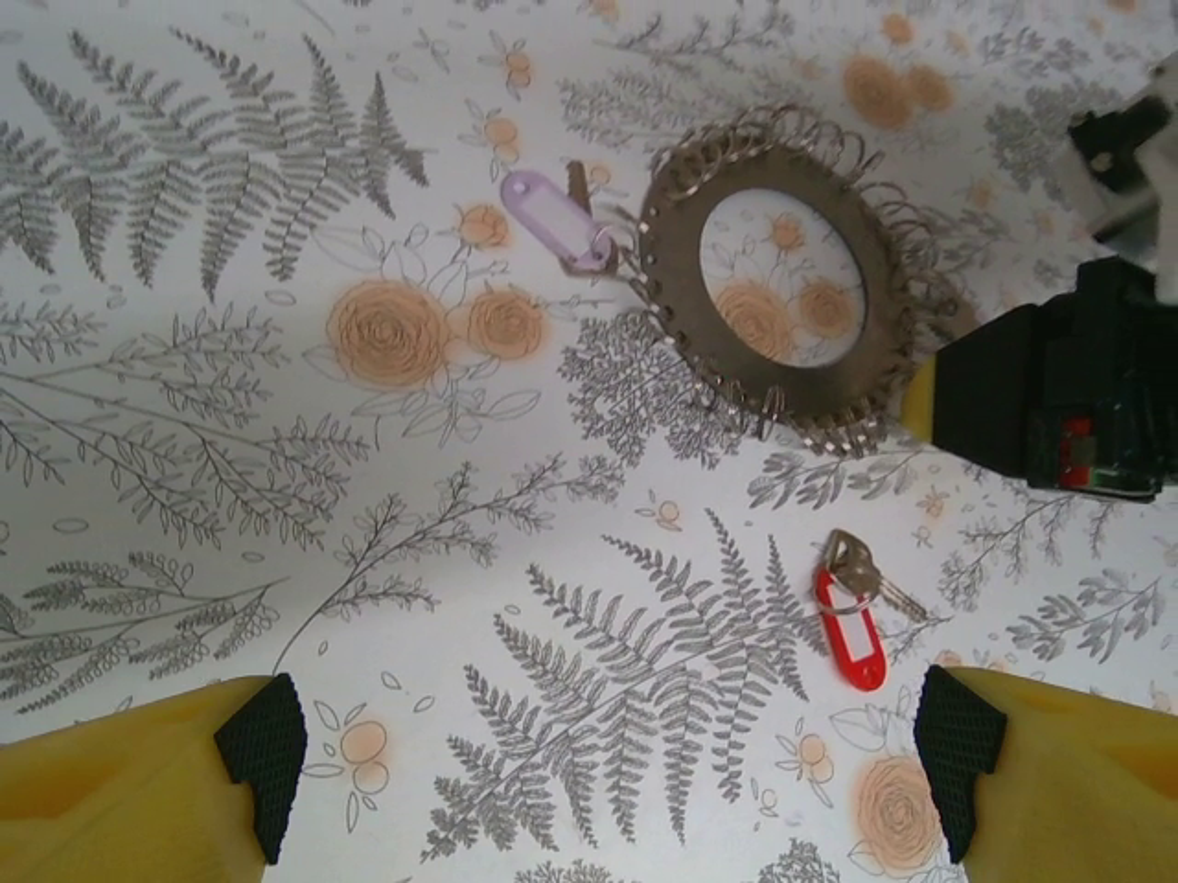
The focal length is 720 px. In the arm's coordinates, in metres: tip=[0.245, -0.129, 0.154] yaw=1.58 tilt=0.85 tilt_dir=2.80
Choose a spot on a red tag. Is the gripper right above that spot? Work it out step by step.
Red tag: at (860, 657)
Going straight down, the gripper lands at: (439, 699)
Error right in the image ≈ 0.157 m
Error up in the image ≈ 0.013 m
Image right, in the arm's axes = (cos(yaw), sin(yaw)) = (cos(1.58), sin(1.58)) = (-0.009, 1.000)
Image up, in the arm's axes = (-sin(yaw), cos(yaw)) = (-1.000, -0.009)
Move = error right × image right + error up × image up = 0.157 × (-0.009, 1.000) + 0.013 × (-1.000, -0.009) = (-0.014, 0.157) m
New position = tip + move = (0.245, -0.129) + (-0.014, 0.157) = (0.231, 0.028) m
Distance to move = √((-0.014)² + 0.157²) = 0.158 m
Lined up (within 0.02 m)? 0.158 ≥ 0.02, so no
